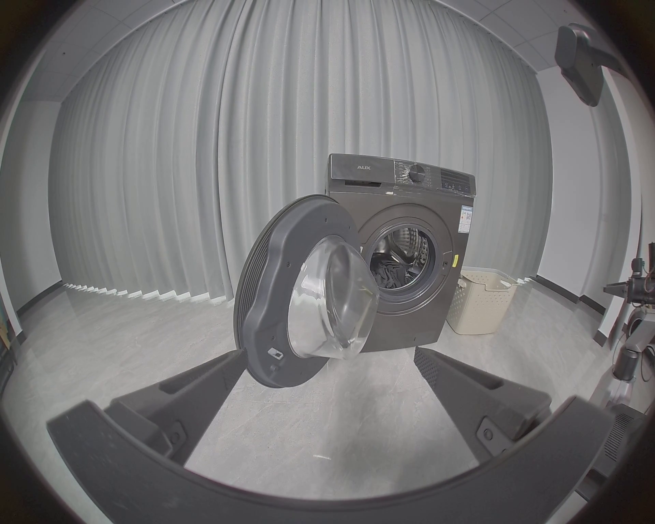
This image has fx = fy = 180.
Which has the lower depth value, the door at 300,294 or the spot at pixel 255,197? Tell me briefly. The door at 300,294.
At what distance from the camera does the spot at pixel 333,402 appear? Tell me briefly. 22.0 in from the camera.
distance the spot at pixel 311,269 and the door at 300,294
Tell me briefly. About 1.8 in, straight-line.
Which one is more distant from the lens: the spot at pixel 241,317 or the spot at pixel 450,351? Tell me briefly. The spot at pixel 450,351, it's more distant.
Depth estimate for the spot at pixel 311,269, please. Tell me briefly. Approximately 12.2 in.
